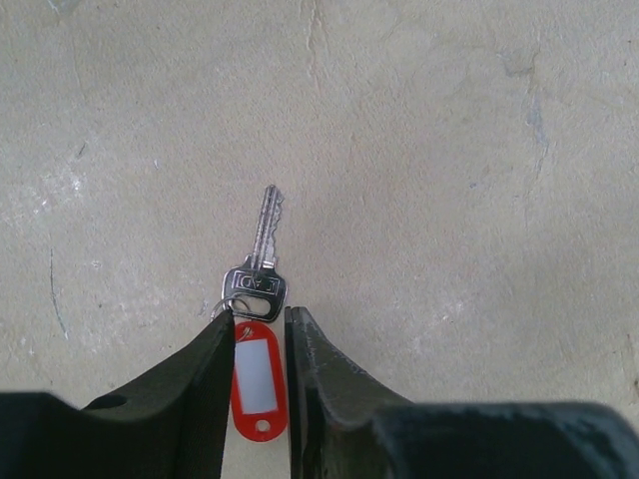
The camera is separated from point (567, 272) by eighteen centimetres.
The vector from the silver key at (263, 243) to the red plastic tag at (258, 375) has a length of five centimetres.
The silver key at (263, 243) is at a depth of seventeen centimetres.
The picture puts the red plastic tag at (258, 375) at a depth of sixteen centimetres.
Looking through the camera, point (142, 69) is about sixteen centimetres away.
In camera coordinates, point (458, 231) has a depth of eighteen centimetres.
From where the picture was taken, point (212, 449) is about ten centimetres away.
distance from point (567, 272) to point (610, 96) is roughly seven centimetres
